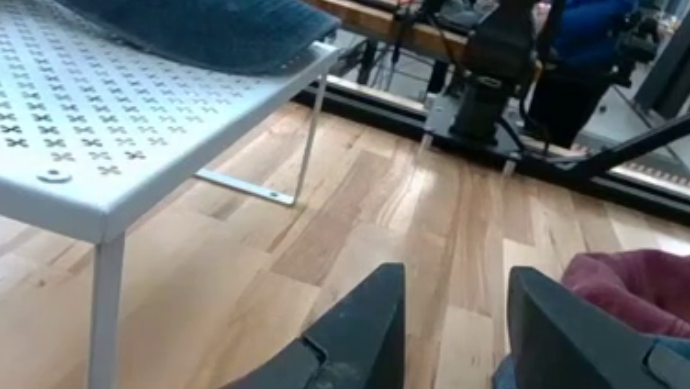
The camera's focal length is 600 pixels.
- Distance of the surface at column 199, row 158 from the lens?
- Roughly 0.241 meters
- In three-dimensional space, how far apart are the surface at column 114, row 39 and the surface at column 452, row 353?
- Roughly 0.275 meters
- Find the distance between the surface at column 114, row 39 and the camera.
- Roughly 0.343 meters
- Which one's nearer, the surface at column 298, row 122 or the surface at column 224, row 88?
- The surface at column 224, row 88
